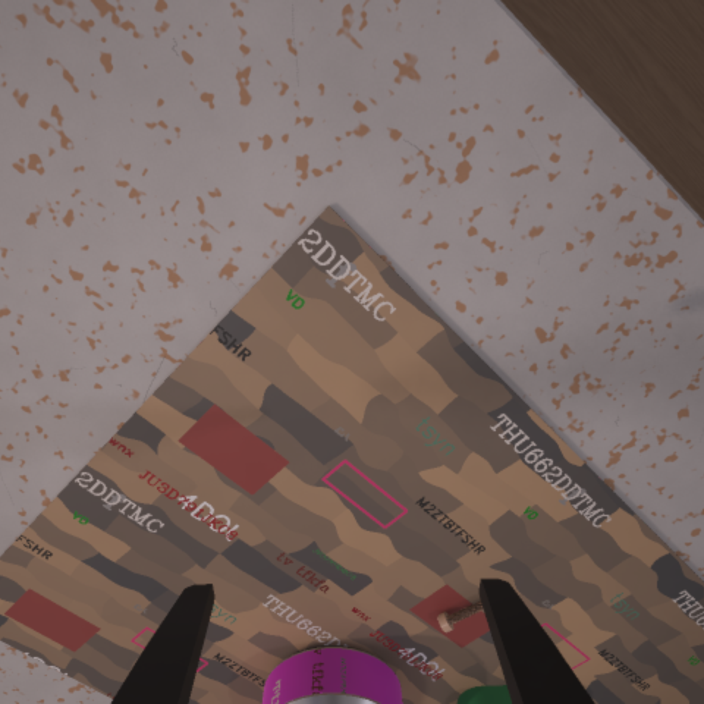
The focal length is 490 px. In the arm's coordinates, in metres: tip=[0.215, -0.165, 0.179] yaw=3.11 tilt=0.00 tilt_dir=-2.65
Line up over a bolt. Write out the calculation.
Bolt: at (458, 616)
Where the gripper would land: (341, 400)
Gap right in the picture ~ 0.062 m
Gap up in the picture ~ -0.136 m
Picture right, in the arm's axes = (cos(yaw), sin(yaw)) = (cos(3.11), sin(3.11)) = (-1.000, 0.032)
Picture up, in the arm's axes = (-sin(yaw), cos(yaw)) = (-0.032, -1.000)
Move = gap right * picture right + gap up * picture up = 0.062 * (-1.000, 0.032) + (-0.136) * (-0.032, -1.000) = (-0.058, 0.138) m
Target = tip + move = (0.215, -0.165) + (-0.058, 0.138) = (0.157, -0.027) m
Length of the move = sqrt((-0.058)**2 + 0.138**2) = 0.150 m
Lined up before moving (within 0.02 m)? 0.150 >= 0.02, so no
